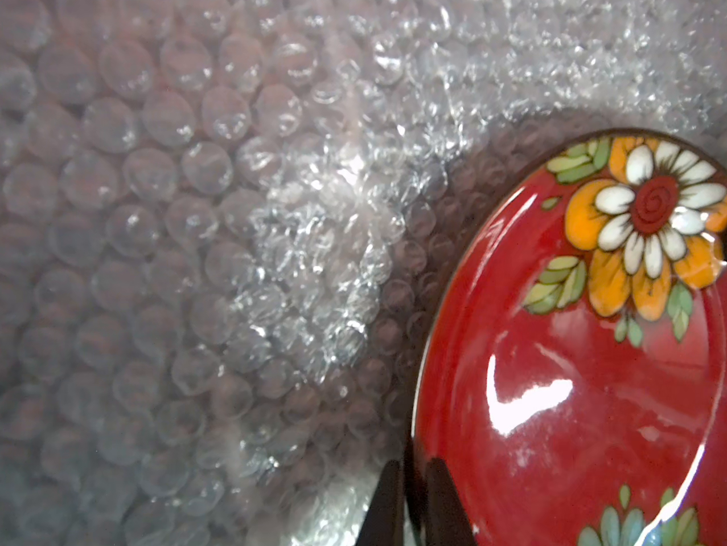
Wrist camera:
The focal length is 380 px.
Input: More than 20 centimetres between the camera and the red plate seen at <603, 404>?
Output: No
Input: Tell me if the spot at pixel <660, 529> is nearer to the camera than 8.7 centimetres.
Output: No
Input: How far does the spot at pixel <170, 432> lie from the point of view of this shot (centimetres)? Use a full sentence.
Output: Measured from the camera, the spot at pixel <170, 432> is 9.9 centimetres away.
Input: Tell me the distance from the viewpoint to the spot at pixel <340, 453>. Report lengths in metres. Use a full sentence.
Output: The camera sees the spot at pixel <340, 453> at a depth of 0.110 metres.
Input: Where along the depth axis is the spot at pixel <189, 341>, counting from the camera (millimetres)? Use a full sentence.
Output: The spot at pixel <189, 341> lies at roughly 99 millimetres from the camera.
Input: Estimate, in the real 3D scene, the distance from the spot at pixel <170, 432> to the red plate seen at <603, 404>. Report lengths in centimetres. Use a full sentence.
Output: distance from the spot at pixel <170, 432> to the red plate seen at <603, 404> is roughly 12.9 centimetres
